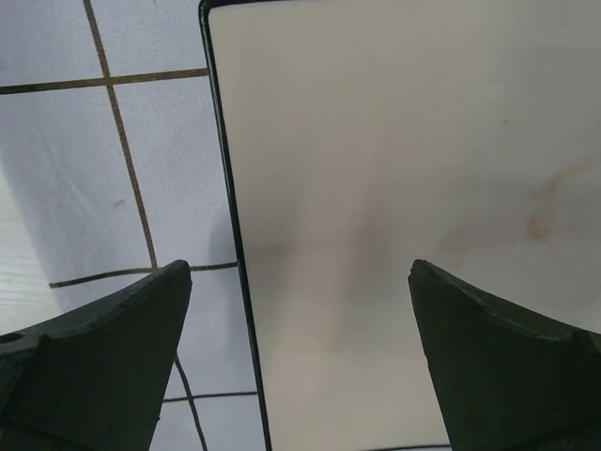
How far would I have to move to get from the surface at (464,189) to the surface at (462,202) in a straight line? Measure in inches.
Straight line: 0.2 in.

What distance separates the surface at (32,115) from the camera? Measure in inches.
Estimated at 5.8 in.

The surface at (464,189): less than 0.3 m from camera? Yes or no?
Yes

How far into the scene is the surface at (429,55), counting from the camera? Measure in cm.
The depth is 13.7 cm.

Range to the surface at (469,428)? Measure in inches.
Somewhere near 3.9 in.

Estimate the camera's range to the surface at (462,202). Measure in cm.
Around 15.8 cm.

